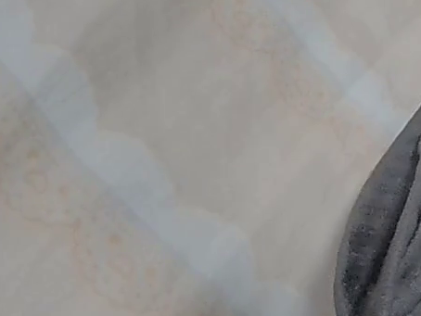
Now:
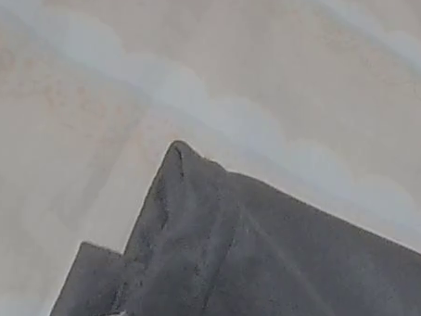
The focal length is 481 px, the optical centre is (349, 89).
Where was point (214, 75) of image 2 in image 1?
out of view
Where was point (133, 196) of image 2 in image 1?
out of view
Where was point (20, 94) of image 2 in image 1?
out of view
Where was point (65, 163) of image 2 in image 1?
out of view
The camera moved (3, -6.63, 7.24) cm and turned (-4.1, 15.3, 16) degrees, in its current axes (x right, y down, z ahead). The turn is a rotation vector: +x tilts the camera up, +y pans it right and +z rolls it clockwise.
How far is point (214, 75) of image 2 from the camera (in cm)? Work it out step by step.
Same point in image 1: out of view, so can't triangulate
Depth: about 15.3 cm
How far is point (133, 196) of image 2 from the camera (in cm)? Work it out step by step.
Same point in image 1: out of view, so can't triangulate
Depth: about 12.1 cm
